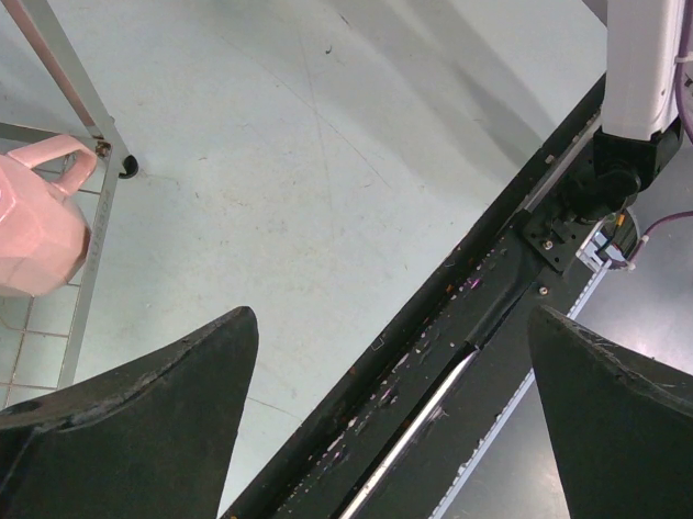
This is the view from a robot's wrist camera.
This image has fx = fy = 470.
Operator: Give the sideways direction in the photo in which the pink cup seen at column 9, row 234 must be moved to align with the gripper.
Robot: right
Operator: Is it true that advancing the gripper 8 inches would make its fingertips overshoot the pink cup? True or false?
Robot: true
